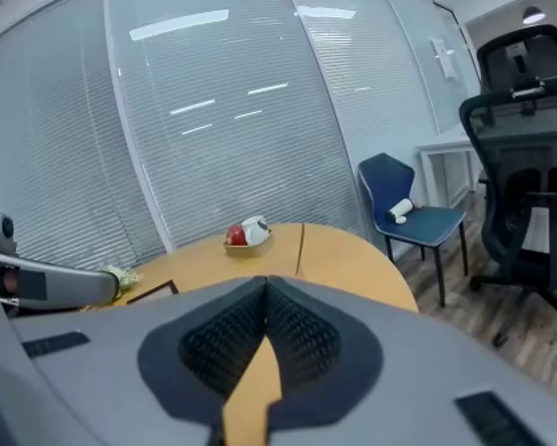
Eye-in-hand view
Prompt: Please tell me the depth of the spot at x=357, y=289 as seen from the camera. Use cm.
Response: 37.7 cm.

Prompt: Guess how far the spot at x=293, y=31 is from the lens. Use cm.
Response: 85.2 cm.

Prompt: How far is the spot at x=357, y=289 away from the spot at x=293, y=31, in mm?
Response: 1323 mm.

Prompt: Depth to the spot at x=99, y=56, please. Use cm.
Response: 56.3 cm.

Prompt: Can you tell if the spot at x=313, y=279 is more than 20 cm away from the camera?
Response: Yes.

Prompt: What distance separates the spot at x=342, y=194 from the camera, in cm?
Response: 118.2 cm.

